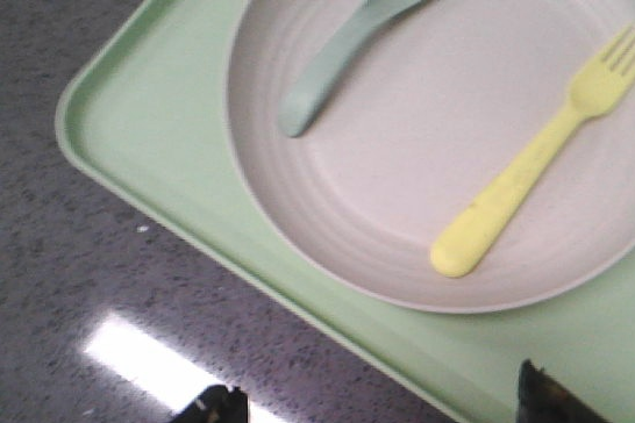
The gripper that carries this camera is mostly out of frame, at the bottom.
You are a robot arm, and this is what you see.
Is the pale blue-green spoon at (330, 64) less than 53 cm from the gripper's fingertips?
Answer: yes
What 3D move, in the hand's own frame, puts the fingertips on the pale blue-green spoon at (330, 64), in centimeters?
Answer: left 2.3 cm; up 6.4 cm; forward 20.9 cm
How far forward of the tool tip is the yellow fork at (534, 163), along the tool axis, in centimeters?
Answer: roughly 18.8 cm
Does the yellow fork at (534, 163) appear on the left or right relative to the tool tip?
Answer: right
